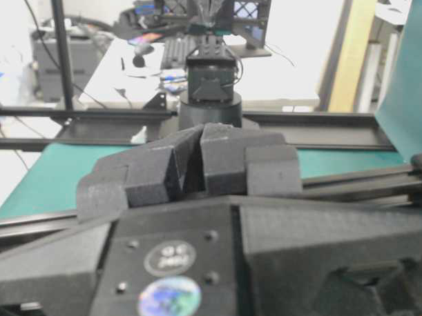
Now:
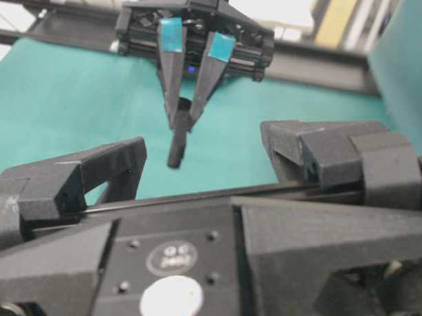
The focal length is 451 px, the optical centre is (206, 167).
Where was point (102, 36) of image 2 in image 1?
[123, 133]
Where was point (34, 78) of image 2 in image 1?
[63, 176]
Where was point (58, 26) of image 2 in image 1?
[82, 130]
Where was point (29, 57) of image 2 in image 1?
[57, 159]
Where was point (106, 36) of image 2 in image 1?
[127, 133]
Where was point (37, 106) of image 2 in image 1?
[66, 199]
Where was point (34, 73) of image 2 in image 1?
[62, 171]
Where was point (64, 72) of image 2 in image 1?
[89, 167]
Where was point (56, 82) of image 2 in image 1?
[82, 177]
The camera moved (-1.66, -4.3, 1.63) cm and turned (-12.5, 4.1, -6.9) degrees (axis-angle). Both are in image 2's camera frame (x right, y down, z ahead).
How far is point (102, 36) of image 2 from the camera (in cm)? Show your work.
Same point in image 1: (123, 133)
Lens distortion: small
Without the rotation = (123, 133) rotated by (12.5, -4.1, 6.9) degrees = (96, 17)
Parallax in y = 17 − 36 = -19 px
Pixels from centre = 17 − 167 = -150 px
Depth = (focal length × move down − pixels from centre × move ahead) / parallax = (451 × (-4.3) − (-150) × 1.63) / (-19) = (-1939.3 − (-244.5)) / (-19) = -1694.8 / (-19) = 89.2 cm
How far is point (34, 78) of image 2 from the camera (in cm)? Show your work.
Same point in image 1: (63, 176)
Lens distortion: small
Without the rotation = (63, 176) rotated by (12.5, -4.1, 6.9) degrees = (29, 55)
Parallax in y = 55 − 78 = -23 px
Pixels from centre = 55 − 167 = -112 px
Depth = (focal length × move down − pixels from centre × move ahead) / parallax = (451 × (-4.3) − (-112) × 1.63) / (-23) = (-1939.3 − (-182.56)) / (-23) = -1756.74 / (-23) = 76.4 cm
